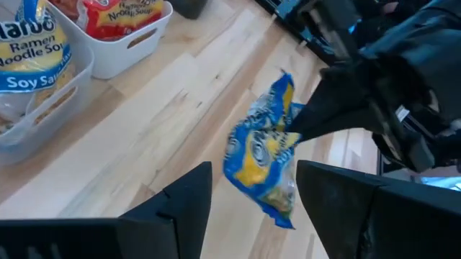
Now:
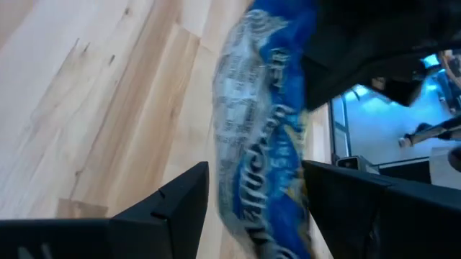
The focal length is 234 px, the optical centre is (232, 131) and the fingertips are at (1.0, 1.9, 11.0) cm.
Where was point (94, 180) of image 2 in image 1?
[167, 178]
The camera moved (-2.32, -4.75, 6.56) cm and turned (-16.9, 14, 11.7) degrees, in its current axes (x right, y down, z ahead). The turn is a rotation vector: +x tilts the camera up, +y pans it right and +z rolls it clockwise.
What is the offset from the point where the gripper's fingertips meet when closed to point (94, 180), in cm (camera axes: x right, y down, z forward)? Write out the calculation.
Same point in image 1: (167, 178)
Lens distortion: small
Corrected for the turn = (167, 178) rotated by (16.9, -14, -11.7) degrees = (107, 129)
Parallax in y = 129 - 180 = -51 px
Pixels from centre = 129 - 131 = -2 px
Depth = (focal length · move down - pixels from centre · move ahead) / parallax = (234 · (-4.75) - (-2) · 6.56) / (-51) = (-1111.5 - (-13.12)) / (-51) = -1098.38 / (-51) = 21.5 cm
Right of the camera ≈ -12.8 cm
Down from the camera ≈ 4.6 cm
Offset = (right, down, depth) - fingertips = (-12.8, 4.6, 21.5) - (1.0, 1.9, 11.0) = (-13.8, 2.7, 10.5) cm
Would closing now pinch that exact spot? no
